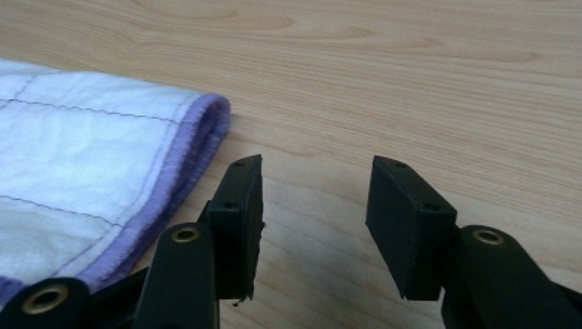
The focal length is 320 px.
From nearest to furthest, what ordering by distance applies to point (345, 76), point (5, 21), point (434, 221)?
1. point (434, 221)
2. point (345, 76)
3. point (5, 21)

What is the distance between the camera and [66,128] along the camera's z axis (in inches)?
5.22

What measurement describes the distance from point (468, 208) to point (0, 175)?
0.625 feet

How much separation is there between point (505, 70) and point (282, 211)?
132 millimetres

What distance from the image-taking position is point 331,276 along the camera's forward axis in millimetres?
113

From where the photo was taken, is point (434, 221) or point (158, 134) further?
point (158, 134)

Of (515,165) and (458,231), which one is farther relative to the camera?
(515,165)

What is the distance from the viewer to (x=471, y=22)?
18.6 centimetres

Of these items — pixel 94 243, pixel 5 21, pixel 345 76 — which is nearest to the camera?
pixel 94 243

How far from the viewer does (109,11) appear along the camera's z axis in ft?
0.777

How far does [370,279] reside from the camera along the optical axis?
111mm

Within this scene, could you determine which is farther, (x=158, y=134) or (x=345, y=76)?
(x=345, y=76)

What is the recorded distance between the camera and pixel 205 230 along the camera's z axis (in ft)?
0.227

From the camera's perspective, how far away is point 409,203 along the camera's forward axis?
7.4 centimetres

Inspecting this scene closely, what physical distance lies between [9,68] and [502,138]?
24.0 centimetres

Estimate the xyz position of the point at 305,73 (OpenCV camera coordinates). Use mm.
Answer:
(7, -49, 175)

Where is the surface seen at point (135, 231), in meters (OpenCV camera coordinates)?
(-0.055, 0.024, 0.112)

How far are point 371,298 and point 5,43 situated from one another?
290 mm

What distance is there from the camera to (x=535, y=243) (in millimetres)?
113

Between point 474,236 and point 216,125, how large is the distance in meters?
0.111

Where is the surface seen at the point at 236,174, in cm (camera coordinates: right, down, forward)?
(-1.5, 0.3, 8.7)

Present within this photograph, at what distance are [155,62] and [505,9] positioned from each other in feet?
0.686

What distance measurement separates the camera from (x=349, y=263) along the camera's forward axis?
0.376 feet
